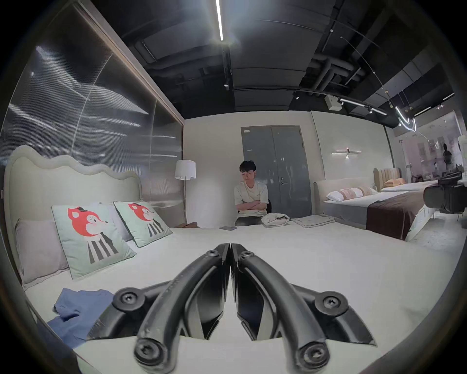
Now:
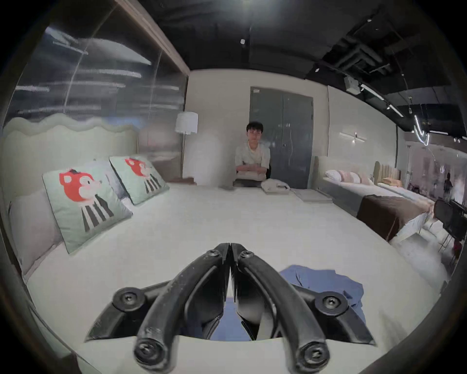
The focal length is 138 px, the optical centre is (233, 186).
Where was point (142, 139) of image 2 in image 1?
[144, 187]
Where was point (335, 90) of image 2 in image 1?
[319, 113]
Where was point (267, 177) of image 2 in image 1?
[268, 212]
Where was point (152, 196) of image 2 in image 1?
[156, 239]
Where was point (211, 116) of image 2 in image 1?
[208, 161]
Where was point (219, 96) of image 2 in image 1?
[213, 142]
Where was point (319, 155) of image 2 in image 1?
[317, 180]
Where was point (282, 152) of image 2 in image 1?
[281, 185]
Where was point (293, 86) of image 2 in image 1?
[279, 120]
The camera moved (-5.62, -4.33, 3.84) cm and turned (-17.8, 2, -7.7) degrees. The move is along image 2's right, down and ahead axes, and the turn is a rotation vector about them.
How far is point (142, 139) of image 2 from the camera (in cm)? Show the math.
Match in image 1: (144, 187)
Lens distortion: too large to triangulate
Depth by eye ≈ 139.6 cm
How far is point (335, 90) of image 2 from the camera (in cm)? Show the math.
Match in image 1: (319, 113)
Lens distortion: too large to triangulate
Depth by eye ≈ 223.8 cm
